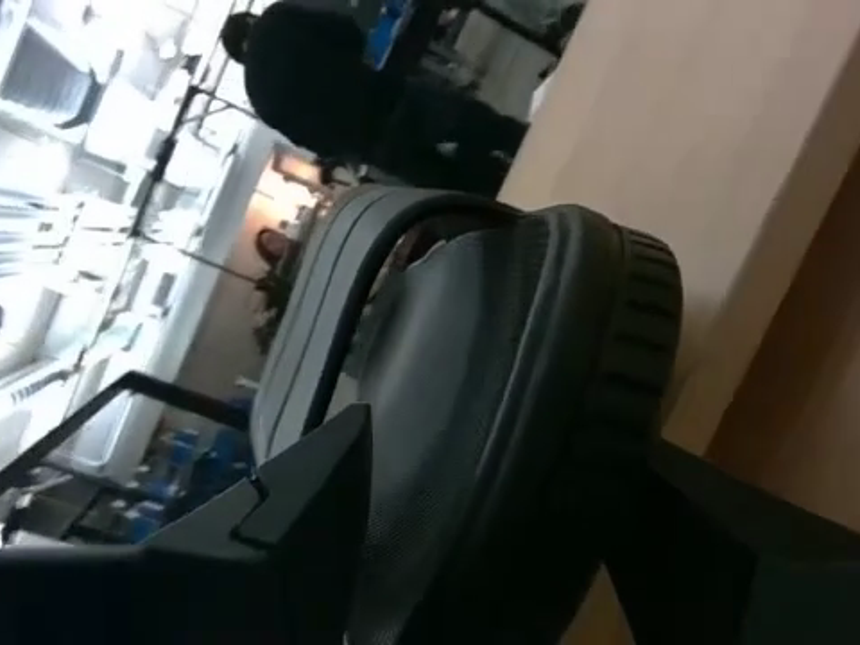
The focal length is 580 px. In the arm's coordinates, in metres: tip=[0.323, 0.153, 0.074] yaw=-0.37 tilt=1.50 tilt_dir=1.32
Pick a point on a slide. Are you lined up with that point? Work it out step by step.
Slide: pixel (507, 375)
Where the gripper would land if lowered straight down: (476, 429)
Offset right in the picture ≈ 0.020 m
Offset up in the picture ≈ -0.016 m, ignoring height (the point only appears above the landing spot because of the viewpoint)
Picture right, in the arm's axes = (cos(yaw), sin(yaw)) = (cos(-0.37), sin(-0.37)) = (0.932, -0.362)
Picture up, in the arm's axes = (-sin(yaw), cos(yaw)) = (0.362, 0.932)
Move = offset right * picture right + offset up * picture up = 0.020 * (0.932, -0.362) + (-0.016) * (0.362, 0.932) = (0.013, -0.022) m
Goal = tip + move = (0.323, 0.153) + (0.013, -0.022) = (0.336, 0.131) m
Distance to move = sqrt(0.013^2 + (-0.022)^2) = 0.026 m
Lined up (within 0.02 m)? 0.026 >= 0.02, so no
